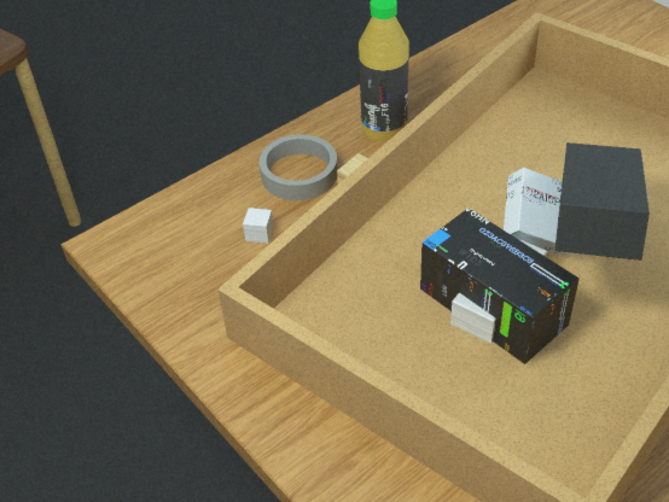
How far is it from pixel (470,268) over to the block at (257,225) in cm? Return JSON.
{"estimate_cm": 25.4}
I'd like to know which is nearer the camera: the block at (257,225) or the box at (603,202). Return JSON.
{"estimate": "box"}
Need depth of pixel (552,254) from the camera. [cm] Return JSON.
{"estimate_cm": 100.3}
Give me the depth of pixel (470,268). [cm] Return JSON.
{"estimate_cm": 89.5}
what depth is pixel (423,59) at
[cm] Return JSON.
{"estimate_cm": 127.0}
How far into the scene is pixel (388,238), counting from the camera in cm? Return JSON.
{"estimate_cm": 103.0}
Roughly how far is the box at (603,202) from pixel (110,156) in the actual scene in cm? Return JSON.
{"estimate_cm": 160.4}
